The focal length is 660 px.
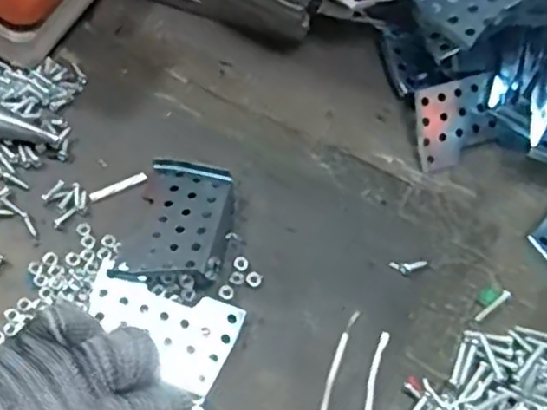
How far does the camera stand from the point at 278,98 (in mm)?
378

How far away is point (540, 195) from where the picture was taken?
0.374 meters

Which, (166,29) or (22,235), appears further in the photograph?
(166,29)

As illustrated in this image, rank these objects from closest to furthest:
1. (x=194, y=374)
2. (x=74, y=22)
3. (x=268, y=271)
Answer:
(x=194, y=374) → (x=268, y=271) → (x=74, y=22)

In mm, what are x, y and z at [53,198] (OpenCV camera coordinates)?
(-112, -4, 324)

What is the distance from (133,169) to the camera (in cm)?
33.9

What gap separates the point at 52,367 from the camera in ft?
0.710

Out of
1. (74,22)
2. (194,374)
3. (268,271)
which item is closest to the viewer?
(194,374)

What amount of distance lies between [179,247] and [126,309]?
38 mm

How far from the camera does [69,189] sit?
32.8 centimetres

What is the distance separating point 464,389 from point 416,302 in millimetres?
45

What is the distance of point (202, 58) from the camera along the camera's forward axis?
0.380 meters

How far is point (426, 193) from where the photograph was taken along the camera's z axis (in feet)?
1.191

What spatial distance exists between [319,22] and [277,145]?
86 mm

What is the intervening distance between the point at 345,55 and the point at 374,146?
6.2 cm

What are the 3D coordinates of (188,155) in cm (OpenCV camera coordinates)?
(-4.5, -2.6, 34.8)

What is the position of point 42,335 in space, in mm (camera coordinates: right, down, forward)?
(-83, 47, 227)

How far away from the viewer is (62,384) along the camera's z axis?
0.694ft

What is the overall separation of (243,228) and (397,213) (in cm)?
8.0

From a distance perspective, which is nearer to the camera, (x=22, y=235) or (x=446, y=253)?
(x=22, y=235)

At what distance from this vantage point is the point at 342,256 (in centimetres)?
33.8

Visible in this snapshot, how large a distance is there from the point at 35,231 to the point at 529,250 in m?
0.251

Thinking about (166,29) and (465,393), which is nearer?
(465,393)
